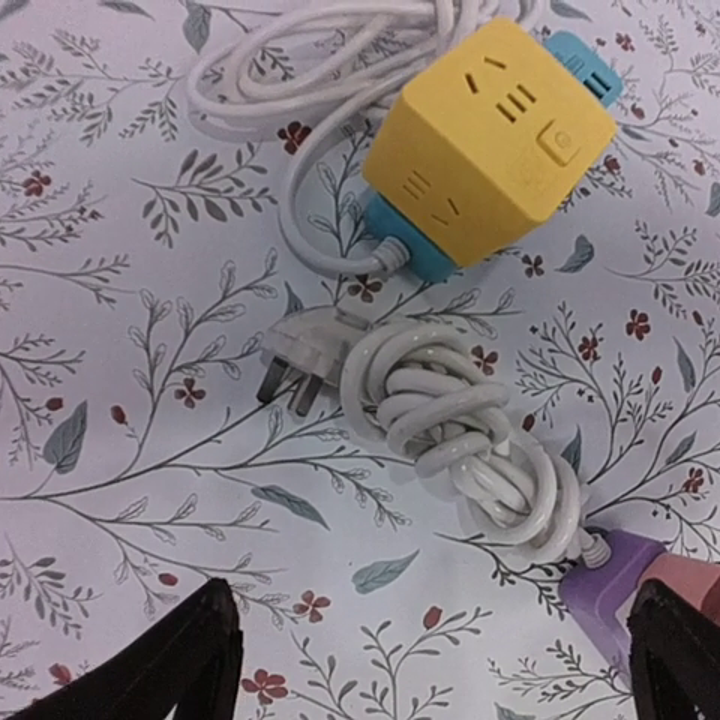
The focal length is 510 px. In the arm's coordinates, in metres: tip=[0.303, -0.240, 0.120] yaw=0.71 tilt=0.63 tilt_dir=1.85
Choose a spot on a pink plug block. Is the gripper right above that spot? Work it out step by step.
Pink plug block: at (713, 588)
Spot straight below the gripper: (352, 514)
Offset right in the picture ≈ 0.132 m
Offset up in the picture ≈ -0.032 m
Picture right, in the arm's axes = (cos(yaw), sin(yaw)) = (cos(0.71), sin(0.71)) = (0.758, 0.652)
Picture up, in the arm's axes = (-sin(yaw), cos(yaw)) = (-0.652, 0.758)
Move = offset right · picture right + offset up · picture up = 0.132 · (0.758, 0.652) + (-0.032) · (-0.652, 0.758) = (0.121, 0.062) m
Goal = tip + move = (0.303, -0.240) + (0.121, 0.062) = (0.424, -0.178) m
Distance to move = √(0.121² + 0.062²) = 0.136 m
Lined up (within 0.02 m)? 0.136 ≥ 0.02, so no
